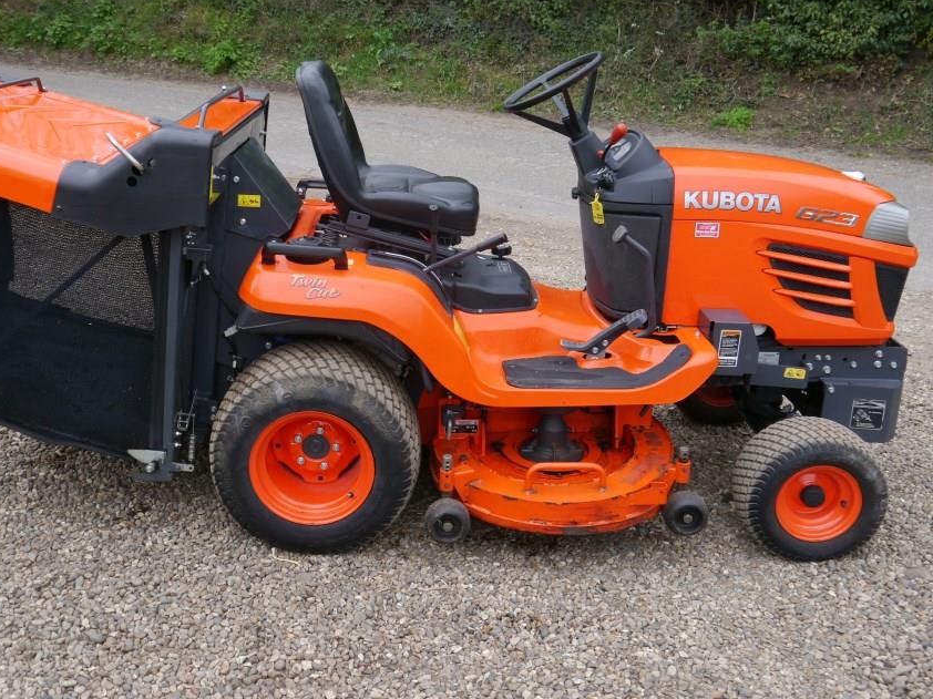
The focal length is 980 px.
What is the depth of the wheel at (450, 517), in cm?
264.8
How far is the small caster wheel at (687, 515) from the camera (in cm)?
267.9
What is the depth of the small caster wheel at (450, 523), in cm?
264.8
